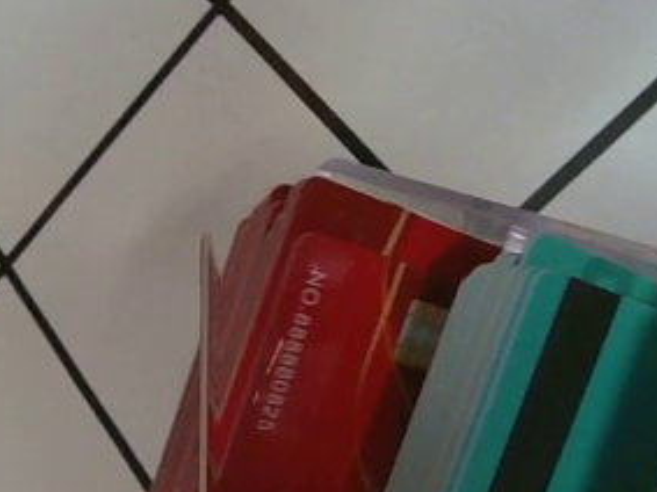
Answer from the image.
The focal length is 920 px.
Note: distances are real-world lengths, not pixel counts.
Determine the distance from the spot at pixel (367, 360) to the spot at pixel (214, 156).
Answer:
approx. 108 millimeters
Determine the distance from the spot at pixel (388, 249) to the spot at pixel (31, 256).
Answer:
approx. 150 millimeters
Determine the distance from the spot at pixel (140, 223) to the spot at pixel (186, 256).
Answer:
approx. 19 millimeters
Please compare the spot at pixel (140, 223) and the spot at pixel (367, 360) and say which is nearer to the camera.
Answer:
the spot at pixel (367, 360)
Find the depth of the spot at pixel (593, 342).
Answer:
approx. 145 millimeters
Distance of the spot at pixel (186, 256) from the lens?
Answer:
approx. 243 millimeters
